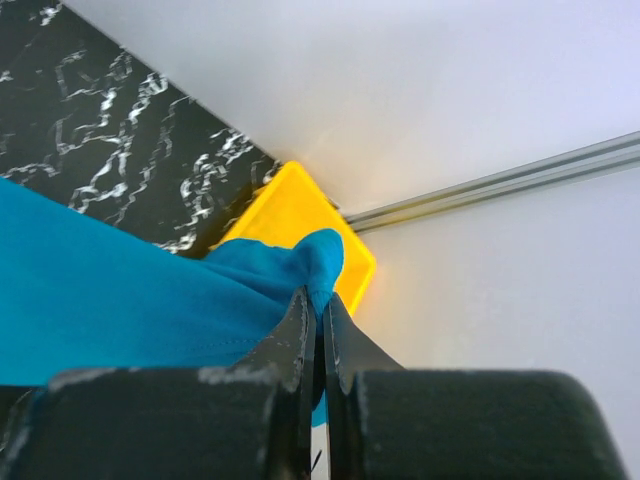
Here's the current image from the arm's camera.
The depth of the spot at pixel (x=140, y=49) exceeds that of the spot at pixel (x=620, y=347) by 0.125 meters.
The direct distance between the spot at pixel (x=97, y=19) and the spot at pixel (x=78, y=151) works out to 0.178 meters.
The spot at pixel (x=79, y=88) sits 0.475 meters from the camera.
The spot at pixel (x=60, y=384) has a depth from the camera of 0.033 meters.
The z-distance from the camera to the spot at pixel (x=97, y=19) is 0.492 meters.
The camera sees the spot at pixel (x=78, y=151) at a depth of 0.462 meters.
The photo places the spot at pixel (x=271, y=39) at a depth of 0.460 meters.
